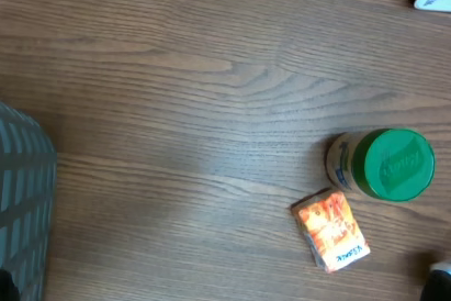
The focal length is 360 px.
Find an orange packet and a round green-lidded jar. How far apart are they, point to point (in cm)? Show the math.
Orange packet: at (327, 224), depth ≈ 36.4 cm
Round green-lidded jar: at (381, 162), depth ≈ 30.9 cm
Difference in the image plane ≈ 6.9 cm
Depth difference = 36.4 - 30.9 = 5.5 cm
Straight-line distance = √(difference in the image plane² + depth difference²) = √(6.9² + 5.5²) = 8.8 cm
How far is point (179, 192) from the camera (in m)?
0.385
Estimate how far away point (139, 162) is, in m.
0.380
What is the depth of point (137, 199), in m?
0.383
